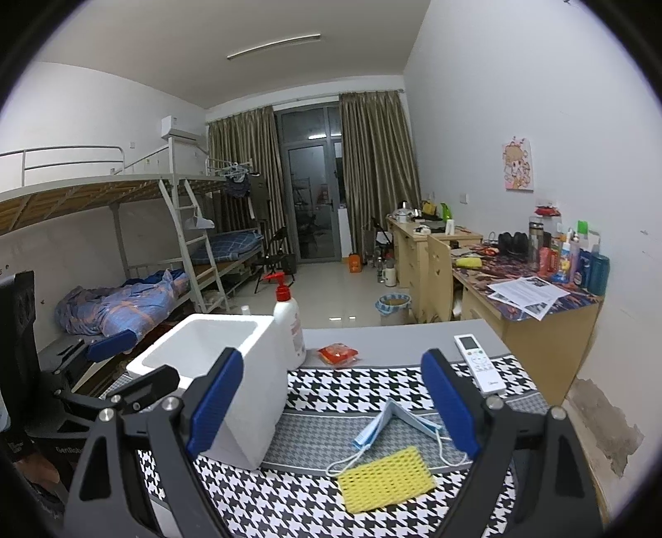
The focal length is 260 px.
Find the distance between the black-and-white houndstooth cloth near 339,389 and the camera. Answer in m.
0.43
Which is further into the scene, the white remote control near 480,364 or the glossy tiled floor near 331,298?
glossy tiled floor
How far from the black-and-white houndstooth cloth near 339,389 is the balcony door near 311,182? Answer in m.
3.92
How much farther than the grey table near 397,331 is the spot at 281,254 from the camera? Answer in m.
2.81
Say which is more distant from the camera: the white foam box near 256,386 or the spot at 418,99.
spot at 418,99
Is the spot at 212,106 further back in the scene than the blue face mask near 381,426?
yep
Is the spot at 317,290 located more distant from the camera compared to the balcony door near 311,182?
nope
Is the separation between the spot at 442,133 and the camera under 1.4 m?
nope
